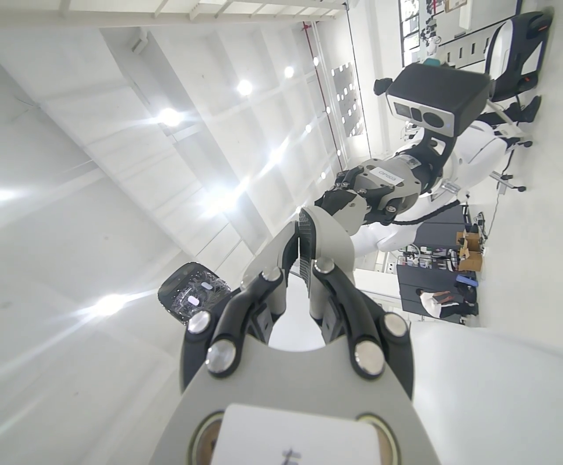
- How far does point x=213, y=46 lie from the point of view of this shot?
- 448.9 cm.
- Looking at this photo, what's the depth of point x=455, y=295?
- 419.0 cm.
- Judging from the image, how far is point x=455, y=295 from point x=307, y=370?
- 557.1 cm.
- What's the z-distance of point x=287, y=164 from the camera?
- 632.9 cm.
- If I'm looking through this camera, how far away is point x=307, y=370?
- 5.5 cm.
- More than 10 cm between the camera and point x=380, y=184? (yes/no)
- Yes.
